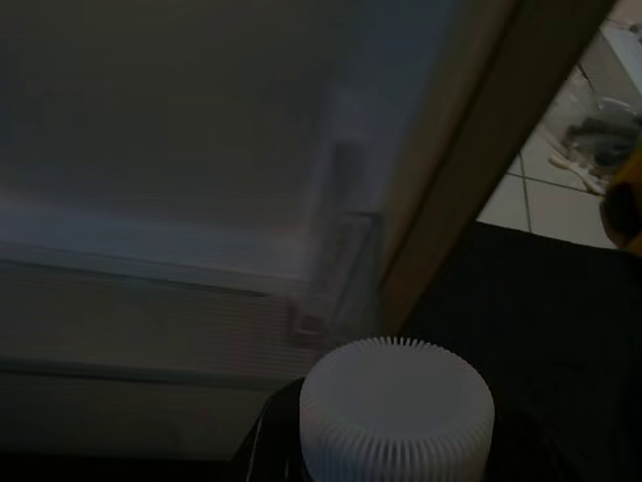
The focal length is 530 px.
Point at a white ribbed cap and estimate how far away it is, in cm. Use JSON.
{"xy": [395, 410], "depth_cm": 7.0}
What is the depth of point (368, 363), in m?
0.08
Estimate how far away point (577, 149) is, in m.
0.64
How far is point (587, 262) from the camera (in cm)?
56.1
